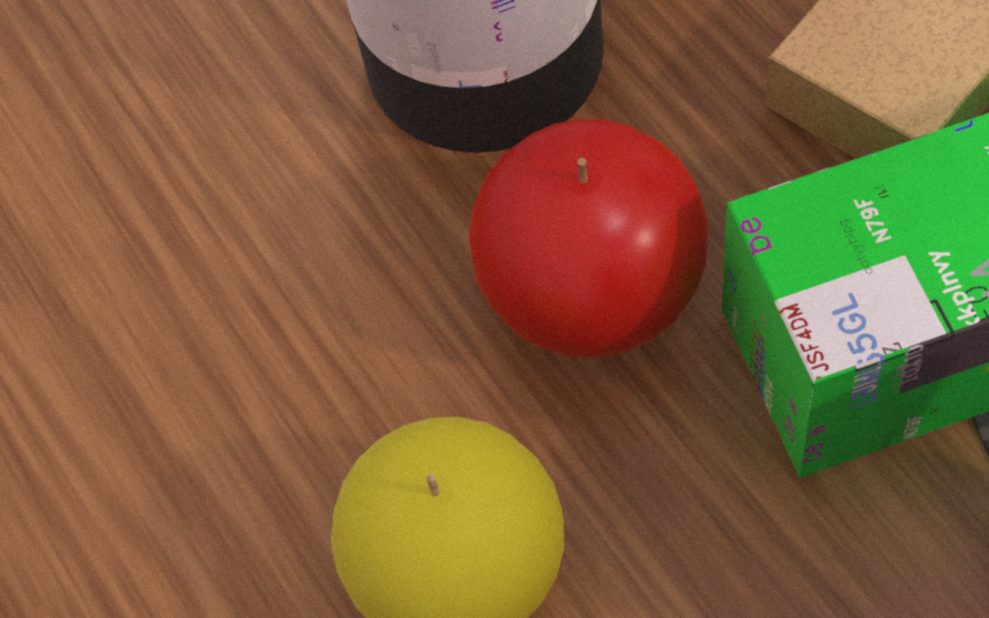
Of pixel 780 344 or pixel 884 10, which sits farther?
pixel 884 10

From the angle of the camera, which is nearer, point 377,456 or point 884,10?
point 377,456

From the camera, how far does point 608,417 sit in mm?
582

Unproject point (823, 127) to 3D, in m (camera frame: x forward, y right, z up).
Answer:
(0.616, 0.114, 0.063)

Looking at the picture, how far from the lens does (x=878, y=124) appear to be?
0.59 metres

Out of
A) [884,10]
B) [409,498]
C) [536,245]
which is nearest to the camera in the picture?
[409,498]

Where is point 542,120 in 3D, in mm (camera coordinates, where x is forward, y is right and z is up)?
(628, 17, 67)

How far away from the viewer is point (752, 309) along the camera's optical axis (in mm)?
547

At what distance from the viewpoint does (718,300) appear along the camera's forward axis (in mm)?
598

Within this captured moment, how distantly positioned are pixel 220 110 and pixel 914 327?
27.6cm

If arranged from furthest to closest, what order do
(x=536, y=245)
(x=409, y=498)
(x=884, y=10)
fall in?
(x=884, y=10), (x=536, y=245), (x=409, y=498)

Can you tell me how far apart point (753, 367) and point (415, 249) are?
0.13 meters

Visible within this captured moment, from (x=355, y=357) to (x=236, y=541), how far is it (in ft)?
0.24

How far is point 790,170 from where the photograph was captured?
24.41 inches

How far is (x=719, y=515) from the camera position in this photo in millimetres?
562

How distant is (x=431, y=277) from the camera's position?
61.3 cm

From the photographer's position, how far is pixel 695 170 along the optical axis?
62.4cm

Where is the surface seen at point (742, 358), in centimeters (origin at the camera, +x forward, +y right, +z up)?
(58.7, 8.2, -1.6)

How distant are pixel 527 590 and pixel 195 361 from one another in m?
0.16

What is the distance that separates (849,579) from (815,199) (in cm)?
11.8

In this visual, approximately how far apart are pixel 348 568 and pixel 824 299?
15.8 centimetres

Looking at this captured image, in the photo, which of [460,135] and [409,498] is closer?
[409,498]

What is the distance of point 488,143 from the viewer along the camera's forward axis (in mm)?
630
